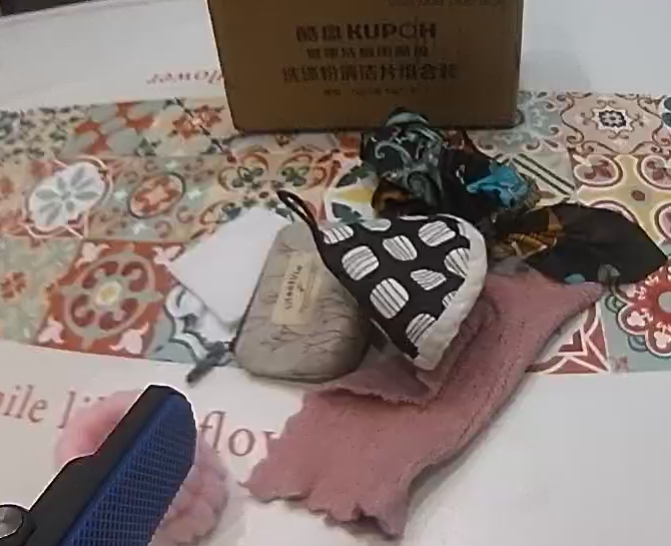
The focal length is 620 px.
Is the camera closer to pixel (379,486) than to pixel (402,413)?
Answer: Yep.
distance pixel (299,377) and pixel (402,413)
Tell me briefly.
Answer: I'd say 6.1 centimeters.
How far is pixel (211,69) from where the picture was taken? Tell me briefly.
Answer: Around 61.4 centimeters.
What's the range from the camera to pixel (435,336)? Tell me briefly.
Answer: Somewhere near 28.6 centimeters.
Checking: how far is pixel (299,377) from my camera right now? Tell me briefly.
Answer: Looks like 34.0 centimeters.
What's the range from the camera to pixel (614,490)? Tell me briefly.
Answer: I'd say 27.3 centimeters.
